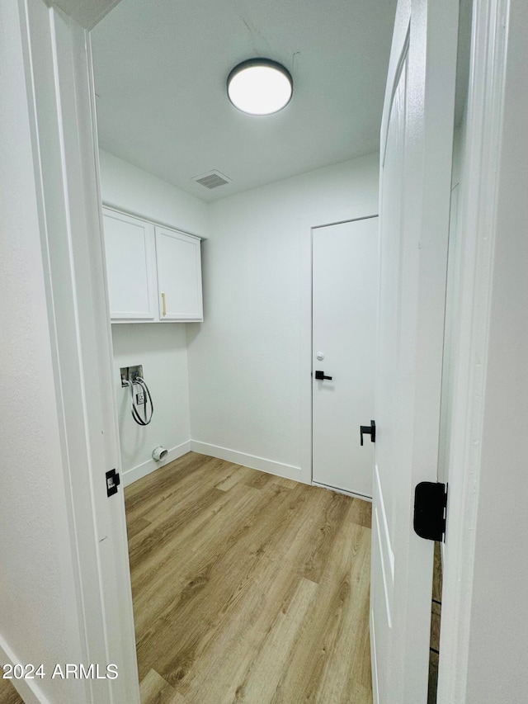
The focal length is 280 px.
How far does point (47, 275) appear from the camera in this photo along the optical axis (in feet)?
2.10

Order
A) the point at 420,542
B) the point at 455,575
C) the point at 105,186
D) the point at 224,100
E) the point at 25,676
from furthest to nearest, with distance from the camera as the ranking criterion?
the point at 105,186
the point at 224,100
the point at 25,676
the point at 420,542
the point at 455,575

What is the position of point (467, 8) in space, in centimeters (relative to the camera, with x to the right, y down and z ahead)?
(27, -46, 37)

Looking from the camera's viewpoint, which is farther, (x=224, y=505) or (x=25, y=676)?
(x=224, y=505)

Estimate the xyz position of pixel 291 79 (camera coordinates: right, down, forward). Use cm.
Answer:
(13, -130, 132)

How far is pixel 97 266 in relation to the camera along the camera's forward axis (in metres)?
0.72

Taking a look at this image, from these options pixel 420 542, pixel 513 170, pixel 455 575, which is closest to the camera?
pixel 513 170

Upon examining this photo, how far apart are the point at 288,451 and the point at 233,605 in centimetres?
121

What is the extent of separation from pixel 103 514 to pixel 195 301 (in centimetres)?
214

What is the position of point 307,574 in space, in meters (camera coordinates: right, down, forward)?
(0.24, 1.22, 1.53)

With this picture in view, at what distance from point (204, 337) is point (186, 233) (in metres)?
0.98

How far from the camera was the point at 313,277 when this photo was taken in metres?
2.21

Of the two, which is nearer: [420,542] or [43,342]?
[420,542]

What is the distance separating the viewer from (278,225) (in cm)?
232

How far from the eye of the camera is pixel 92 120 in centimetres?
71

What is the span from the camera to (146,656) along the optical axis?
1.17 m

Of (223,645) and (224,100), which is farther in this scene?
(224,100)

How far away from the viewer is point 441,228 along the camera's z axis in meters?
0.41

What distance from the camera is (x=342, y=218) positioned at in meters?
2.04

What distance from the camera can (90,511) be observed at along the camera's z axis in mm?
730

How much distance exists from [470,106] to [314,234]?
1.94 meters

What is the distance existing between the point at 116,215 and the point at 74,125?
59.4 inches

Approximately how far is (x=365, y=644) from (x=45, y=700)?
1212mm
